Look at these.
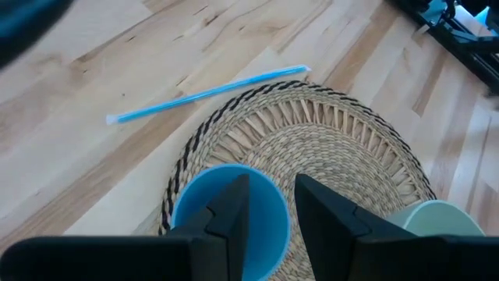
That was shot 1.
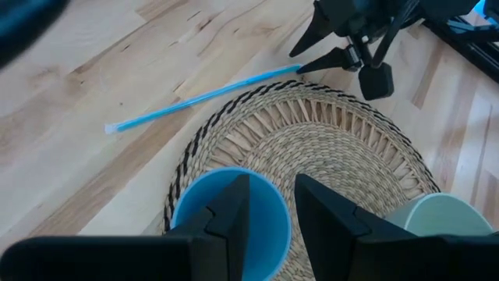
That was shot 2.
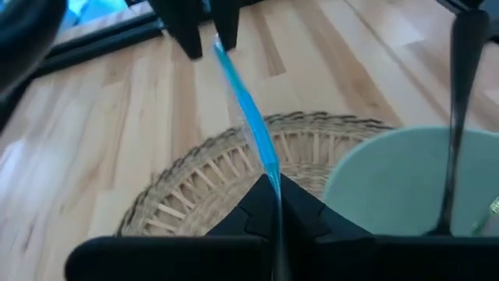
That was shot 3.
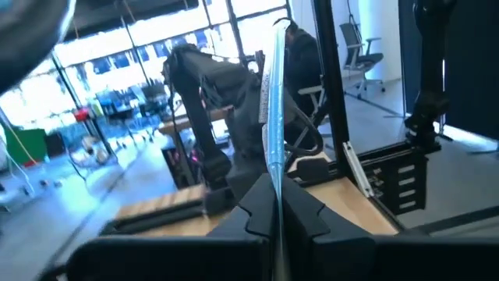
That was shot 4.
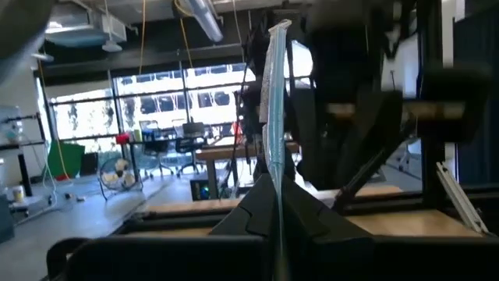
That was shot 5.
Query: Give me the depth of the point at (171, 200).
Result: In camera coordinates, the point at (171, 200) has a depth of 337.5cm.
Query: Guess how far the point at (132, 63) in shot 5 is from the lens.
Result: The range from the camera to the point at (132, 63) in shot 5 is 427.9cm.
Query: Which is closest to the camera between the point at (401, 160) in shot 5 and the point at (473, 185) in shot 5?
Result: Of the point at (401, 160) in shot 5 and the point at (473, 185) in shot 5, the shallower in depth is the point at (473, 185) in shot 5.
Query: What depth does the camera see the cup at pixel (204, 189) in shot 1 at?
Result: The cup at pixel (204, 189) in shot 1 lies at roughly 17.9cm from the camera.
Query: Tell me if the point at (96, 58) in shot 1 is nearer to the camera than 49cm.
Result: Yes
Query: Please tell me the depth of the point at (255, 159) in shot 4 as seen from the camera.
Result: The estimated depth of the point at (255, 159) in shot 4 from the camera is 35.8cm.
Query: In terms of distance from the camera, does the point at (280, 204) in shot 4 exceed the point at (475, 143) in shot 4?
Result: No
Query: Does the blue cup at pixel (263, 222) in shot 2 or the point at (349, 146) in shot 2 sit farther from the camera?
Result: Comparing the blue cup at pixel (263, 222) in shot 2 with the point at (349, 146) in shot 2, the object at greater depth is the point at (349, 146) in shot 2.
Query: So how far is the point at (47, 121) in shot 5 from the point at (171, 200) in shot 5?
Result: The estimated distance from the point at (171, 200) in shot 5 to the point at (47, 121) in shot 5 is 278.0cm.
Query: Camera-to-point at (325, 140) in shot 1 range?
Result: The distance from the camera to the point at (325, 140) in shot 1 comes out to 34.0cm.
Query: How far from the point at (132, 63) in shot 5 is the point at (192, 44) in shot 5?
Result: The estimated distance from the point at (132, 63) in shot 5 to the point at (192, 44) in shot 5 is 107.8cm.
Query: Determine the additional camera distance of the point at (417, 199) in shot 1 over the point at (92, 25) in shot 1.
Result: The difference in camera distance, the point at (417, 199) in shot 1 minus the point at (92, 25) in shot 1, is 6.2cm.
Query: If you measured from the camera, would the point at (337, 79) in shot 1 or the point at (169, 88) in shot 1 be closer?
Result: Comparing the point at (337, 79) in shot 1 and the point at (169, 88) in shot 1, the smaller distance from the camera belongs to the point at (169, 88) in shot 1.
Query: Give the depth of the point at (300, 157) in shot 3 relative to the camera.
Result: The distance between the lens and the point at (300, 157) in shot 3 is 26.0cm.
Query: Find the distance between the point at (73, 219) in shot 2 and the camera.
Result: The depth at the point at (73, 219) in shot 2 is 23.1cm.
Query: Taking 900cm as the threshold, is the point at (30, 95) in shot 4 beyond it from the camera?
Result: No
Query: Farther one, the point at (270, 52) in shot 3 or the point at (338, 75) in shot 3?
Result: Comparing the point at (338, 75) in shot 3 and the point at (270, 52) in shot 3, the more distant object is the point at (270, 52) in shot 3.
